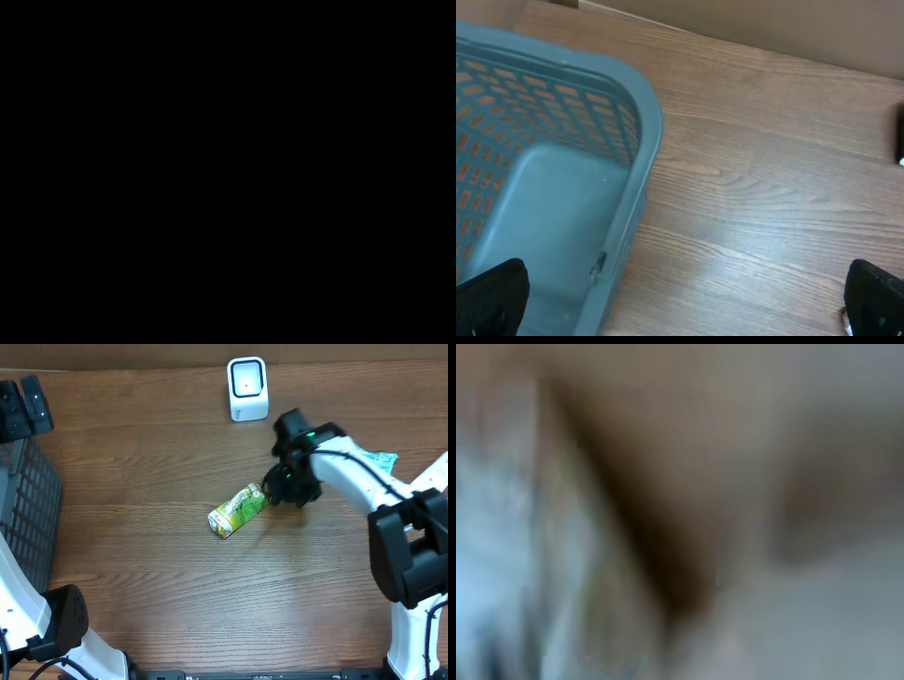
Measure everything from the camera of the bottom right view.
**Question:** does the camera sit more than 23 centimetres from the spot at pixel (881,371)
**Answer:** nope

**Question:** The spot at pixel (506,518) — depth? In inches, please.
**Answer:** 5.4 inches

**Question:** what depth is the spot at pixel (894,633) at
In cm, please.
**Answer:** 11.4 centimetres

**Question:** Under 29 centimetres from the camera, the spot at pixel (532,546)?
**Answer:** yep

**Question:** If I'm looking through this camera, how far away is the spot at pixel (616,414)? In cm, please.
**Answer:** 12.1 centimetres

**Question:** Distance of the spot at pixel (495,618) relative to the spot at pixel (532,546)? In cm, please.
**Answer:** 1.9 centimetres

